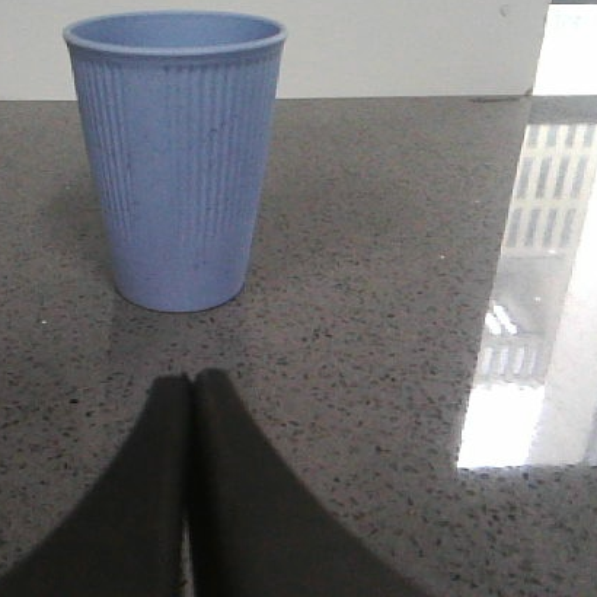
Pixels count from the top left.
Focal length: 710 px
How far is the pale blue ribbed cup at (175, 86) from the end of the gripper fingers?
Roughly 5.4 inches.

